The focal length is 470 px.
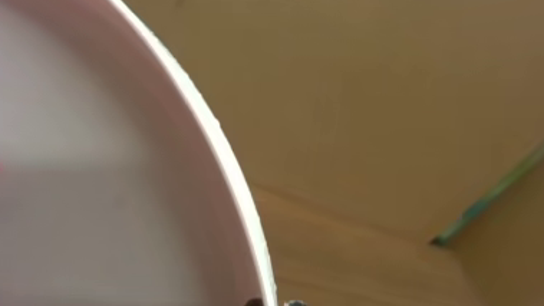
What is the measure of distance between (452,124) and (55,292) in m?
0.683

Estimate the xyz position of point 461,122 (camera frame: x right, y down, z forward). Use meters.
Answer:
(0.293, -0.046, 0.715)

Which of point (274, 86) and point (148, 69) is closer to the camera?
point (148, 69)

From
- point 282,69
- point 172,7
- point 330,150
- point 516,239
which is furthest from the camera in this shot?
point 516,239

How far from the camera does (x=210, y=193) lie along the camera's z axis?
0.353 ft

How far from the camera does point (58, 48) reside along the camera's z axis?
11.7 cm

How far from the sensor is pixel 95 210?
0.390 ft

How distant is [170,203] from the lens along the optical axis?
0.112m

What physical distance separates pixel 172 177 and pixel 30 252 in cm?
4.8

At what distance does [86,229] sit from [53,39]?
1.91 inches

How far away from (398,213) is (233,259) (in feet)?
2.490

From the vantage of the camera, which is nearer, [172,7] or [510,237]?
[172,7]

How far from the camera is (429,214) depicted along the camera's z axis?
0.852 meters

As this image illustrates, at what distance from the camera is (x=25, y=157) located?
0.123m

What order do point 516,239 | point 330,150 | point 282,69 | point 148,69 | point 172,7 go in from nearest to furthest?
1. point 148,69
2. point 172,7
3. point 282,69
4. point 330,150
5. point 516,239

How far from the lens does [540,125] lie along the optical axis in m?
0.770

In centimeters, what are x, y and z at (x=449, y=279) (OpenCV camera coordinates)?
(31.7, 22.5, 82.3)

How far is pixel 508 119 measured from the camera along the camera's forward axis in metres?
0.741

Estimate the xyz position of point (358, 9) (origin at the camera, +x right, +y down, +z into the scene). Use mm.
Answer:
(102, -169, 547)

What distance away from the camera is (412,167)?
0.754 metres

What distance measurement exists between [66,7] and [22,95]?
0.027 metres

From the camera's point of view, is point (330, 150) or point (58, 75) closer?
point (58, 75)
